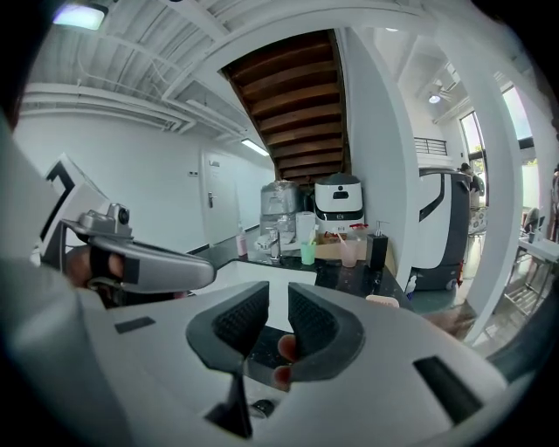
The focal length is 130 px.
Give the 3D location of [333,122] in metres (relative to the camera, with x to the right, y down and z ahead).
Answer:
(0.768, -1.408, 1.569)

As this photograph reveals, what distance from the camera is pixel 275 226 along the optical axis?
1.708 m

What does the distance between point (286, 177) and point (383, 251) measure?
99.44 inches

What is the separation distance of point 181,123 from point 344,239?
113.69 inches

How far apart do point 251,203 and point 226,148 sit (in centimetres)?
170.7

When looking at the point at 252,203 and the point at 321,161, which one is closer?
the point at 321,161

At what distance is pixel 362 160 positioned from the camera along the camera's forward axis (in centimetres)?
138.0

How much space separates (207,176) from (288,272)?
9.037ft

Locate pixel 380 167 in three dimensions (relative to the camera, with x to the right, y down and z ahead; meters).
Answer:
(0.832, -0.440, 0.894)

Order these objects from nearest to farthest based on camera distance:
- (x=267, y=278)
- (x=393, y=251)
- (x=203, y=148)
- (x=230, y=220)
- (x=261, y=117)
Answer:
(x=267, y=278)
(x=393, y=251)
(x=261, y=117)
(x=203, y=148)
(x=230, y=220)

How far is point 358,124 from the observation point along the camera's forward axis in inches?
49.32

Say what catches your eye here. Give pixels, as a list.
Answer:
- dish (382, 300)

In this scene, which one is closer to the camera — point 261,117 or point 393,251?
point 393,251

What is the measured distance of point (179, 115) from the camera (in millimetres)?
1392

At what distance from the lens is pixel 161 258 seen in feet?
0.245

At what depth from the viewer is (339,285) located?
1.277 ft

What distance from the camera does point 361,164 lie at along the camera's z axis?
1449mm

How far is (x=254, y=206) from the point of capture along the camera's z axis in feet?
13.584
